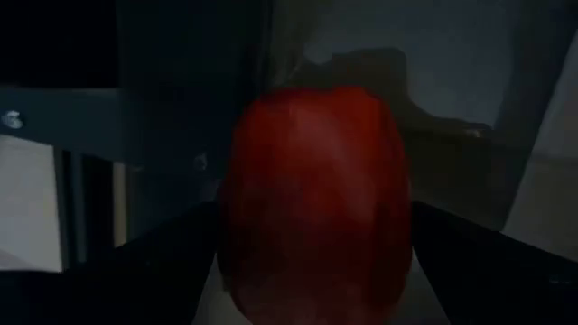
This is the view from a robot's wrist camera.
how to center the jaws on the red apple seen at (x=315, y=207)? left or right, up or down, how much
left: 0.003m and up: 0.014m
